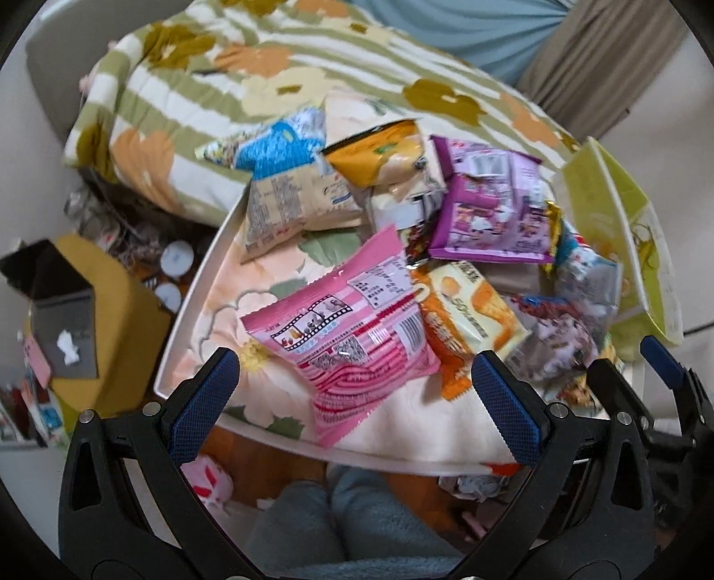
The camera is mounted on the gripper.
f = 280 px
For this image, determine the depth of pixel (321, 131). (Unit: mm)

194mm

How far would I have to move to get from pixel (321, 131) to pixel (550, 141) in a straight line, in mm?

1105mm

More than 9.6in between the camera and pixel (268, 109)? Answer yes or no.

yes

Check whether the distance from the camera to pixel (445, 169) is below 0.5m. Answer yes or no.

yes

